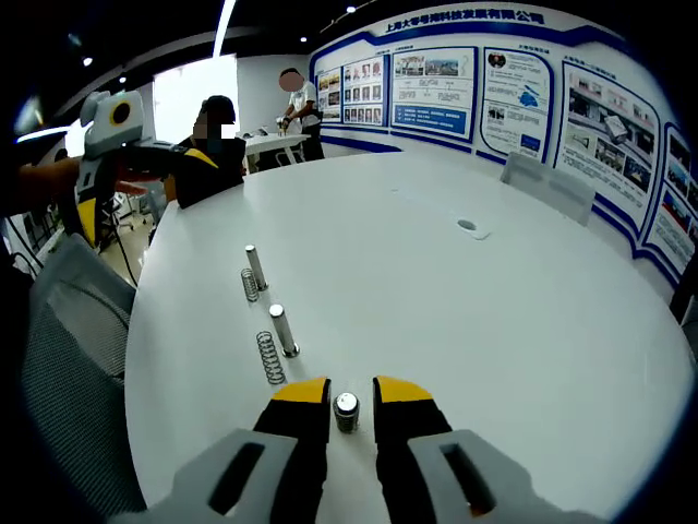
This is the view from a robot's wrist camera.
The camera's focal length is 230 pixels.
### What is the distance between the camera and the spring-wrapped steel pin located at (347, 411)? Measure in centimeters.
The camera is separated from the spring-wrapped steel pin located at (347, 411) by 11.0 centimeters.

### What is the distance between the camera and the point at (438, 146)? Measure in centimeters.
The camera is separated from the point at (438, 146) by 209.0 centimeters.

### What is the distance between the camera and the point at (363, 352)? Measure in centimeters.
The camera is separated from the point at (363, 352) by 20.3 centimeters.

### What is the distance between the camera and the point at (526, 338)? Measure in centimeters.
The camera is separated from the point at (526, 338) by 20.0 centimeters.

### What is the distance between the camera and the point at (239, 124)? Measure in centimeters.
The camera is separated from the point at (239, 124) by 333.2 centimeters.

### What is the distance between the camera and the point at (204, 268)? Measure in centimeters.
The camera is separated from the point at (204, 268) by 30.1 centimeters.

